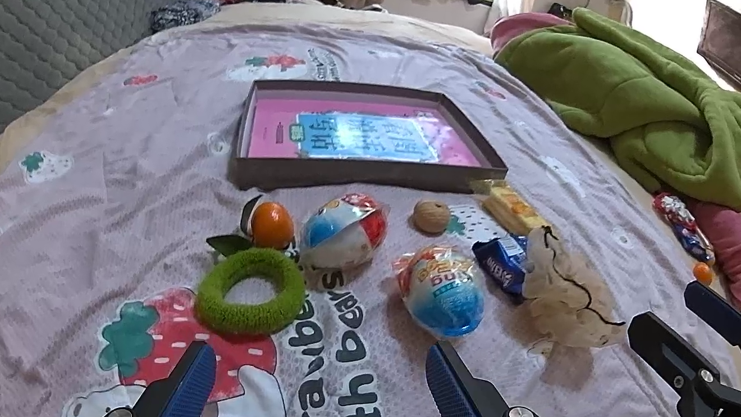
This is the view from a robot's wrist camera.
object width the tan ball = 3.5 cm
the cream scrunchie-the tan ball closer to camera = The cream scrunchie
